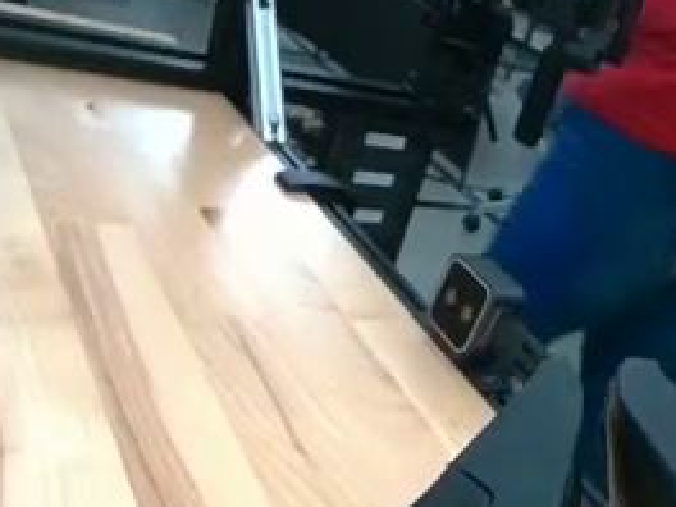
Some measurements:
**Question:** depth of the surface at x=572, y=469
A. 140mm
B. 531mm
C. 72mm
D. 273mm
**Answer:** C.

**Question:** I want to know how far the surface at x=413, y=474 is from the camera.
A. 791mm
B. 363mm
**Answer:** B.

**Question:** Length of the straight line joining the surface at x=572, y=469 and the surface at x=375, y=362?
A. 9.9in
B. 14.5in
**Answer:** B.

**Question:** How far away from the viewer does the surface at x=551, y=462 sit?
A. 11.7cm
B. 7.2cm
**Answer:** B.

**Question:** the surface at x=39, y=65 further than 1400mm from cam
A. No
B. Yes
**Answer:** A.

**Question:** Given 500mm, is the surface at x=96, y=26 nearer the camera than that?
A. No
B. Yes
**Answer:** A.

